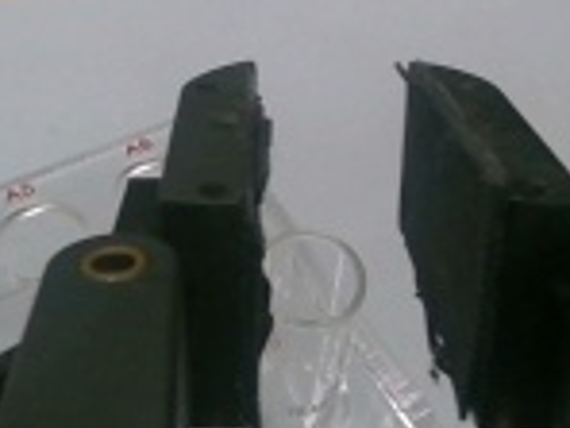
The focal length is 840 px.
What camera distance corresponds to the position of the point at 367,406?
0.416 ft

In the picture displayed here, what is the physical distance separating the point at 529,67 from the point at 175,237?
0.243m

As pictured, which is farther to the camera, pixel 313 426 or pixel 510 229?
pixel 313 426

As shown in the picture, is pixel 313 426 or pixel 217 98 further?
pixel 313 426

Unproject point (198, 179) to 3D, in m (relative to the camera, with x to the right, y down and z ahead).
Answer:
(-0.009, -0.004, 0.083)

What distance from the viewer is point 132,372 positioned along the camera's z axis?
0.203 ft

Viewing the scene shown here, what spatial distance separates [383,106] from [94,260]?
215 millimetres

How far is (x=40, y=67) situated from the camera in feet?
0.906

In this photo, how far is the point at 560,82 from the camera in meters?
0.293

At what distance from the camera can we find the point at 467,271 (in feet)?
0.268

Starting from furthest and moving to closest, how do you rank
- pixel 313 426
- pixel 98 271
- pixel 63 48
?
1. pixel 63 48
2. pixel 313 426
3. pixel 98 271

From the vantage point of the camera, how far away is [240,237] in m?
0.080

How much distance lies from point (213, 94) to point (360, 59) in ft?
0.651

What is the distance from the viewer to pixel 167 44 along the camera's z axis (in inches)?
11.34

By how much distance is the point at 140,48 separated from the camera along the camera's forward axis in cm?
28.5

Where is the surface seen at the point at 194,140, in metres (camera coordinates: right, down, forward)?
(-0.010, -0.008, 0.090)

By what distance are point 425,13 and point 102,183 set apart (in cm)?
18.6

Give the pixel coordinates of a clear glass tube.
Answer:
(310, 337)
